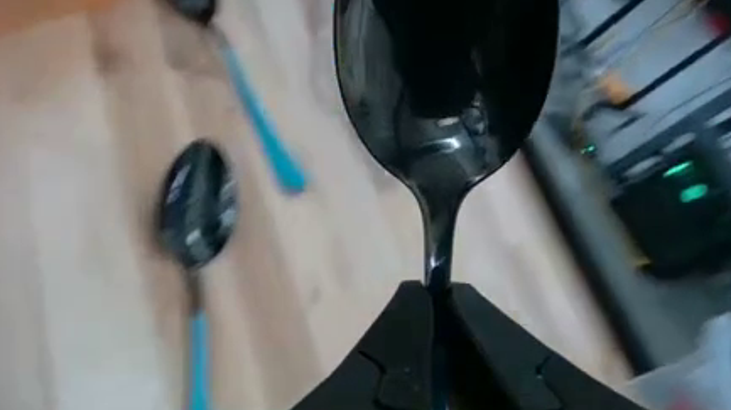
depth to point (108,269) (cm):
26
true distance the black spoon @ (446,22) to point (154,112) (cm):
26
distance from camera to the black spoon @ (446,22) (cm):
10
